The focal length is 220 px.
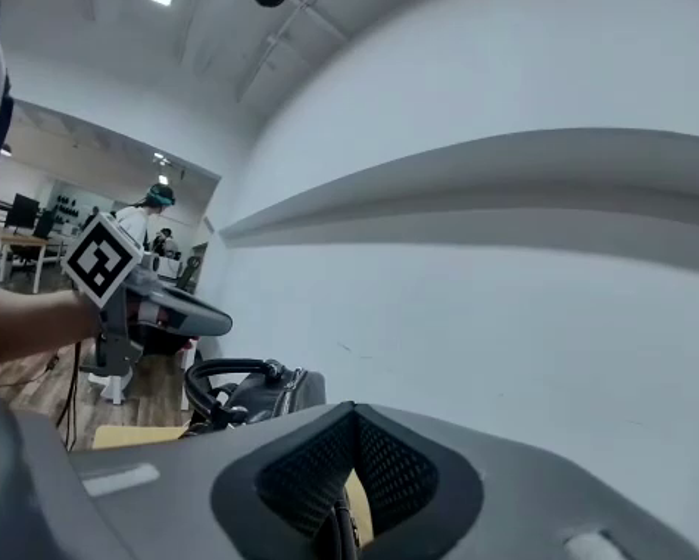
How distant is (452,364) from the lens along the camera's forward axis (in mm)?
443

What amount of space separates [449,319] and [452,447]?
466mm

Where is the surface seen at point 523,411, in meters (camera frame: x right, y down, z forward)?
(0.331, 0.246, 0.312)

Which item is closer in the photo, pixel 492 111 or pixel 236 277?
pixel 492 111

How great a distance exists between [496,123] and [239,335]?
150.5cm

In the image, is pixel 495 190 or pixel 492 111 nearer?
pixel 492 111

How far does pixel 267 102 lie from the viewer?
2.018m

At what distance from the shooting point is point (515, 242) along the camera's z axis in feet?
1.374

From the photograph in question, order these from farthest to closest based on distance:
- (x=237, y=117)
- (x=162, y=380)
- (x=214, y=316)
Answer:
(x=237, y=117) → (x=162, y=380) → (x=214, y=316)

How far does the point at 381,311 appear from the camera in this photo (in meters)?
0.624

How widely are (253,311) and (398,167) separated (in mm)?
1060

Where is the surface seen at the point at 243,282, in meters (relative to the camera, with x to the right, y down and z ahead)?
(-0.727, 0.009, 1.441)

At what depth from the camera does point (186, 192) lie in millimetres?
3280

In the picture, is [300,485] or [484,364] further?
[484,364]

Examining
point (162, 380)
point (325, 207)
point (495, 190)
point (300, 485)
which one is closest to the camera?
point (300, 485)

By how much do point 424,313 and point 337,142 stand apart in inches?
26.74

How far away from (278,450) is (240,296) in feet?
5.015

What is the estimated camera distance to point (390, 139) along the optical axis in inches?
21.50

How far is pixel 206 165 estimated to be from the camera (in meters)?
1.847

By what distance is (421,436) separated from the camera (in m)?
0.069

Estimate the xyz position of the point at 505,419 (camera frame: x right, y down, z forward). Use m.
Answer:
(0.306, 0.268, 0.329)

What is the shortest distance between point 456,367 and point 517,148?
1.539 ft

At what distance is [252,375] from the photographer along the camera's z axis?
0.850 feet
